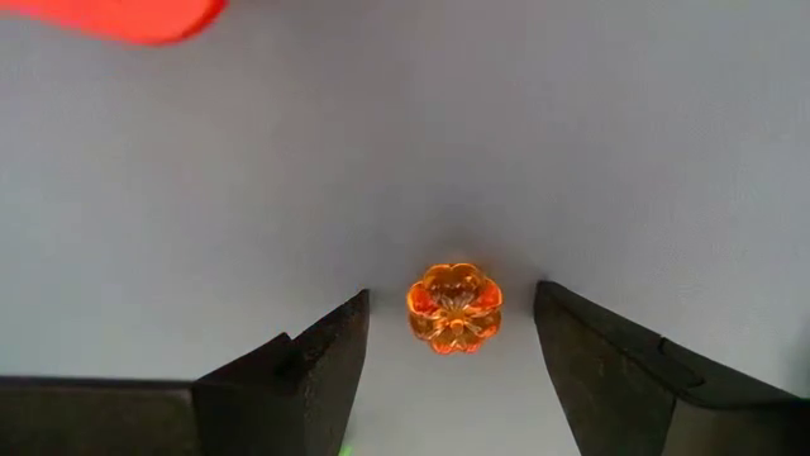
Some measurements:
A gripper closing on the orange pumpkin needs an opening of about 23 mm.
